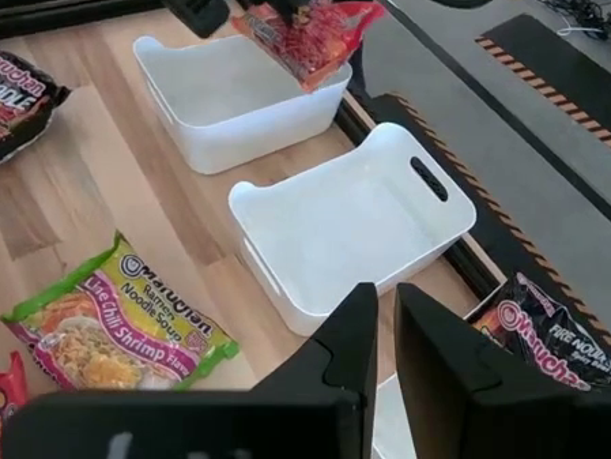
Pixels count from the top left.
Prompt: what is distance of the point at <339, 12> to the camera
No need to be exact.
Response: 44 cm

Prompt: How far away does the point at <30, 158> sit from the point where this was shot? No need to be exact.
Response: 47 cm

Prompt: Which object lies further away from the lens, the point at <553, 98> or the point at <287, 372>?
Response: the point at <553, 98>

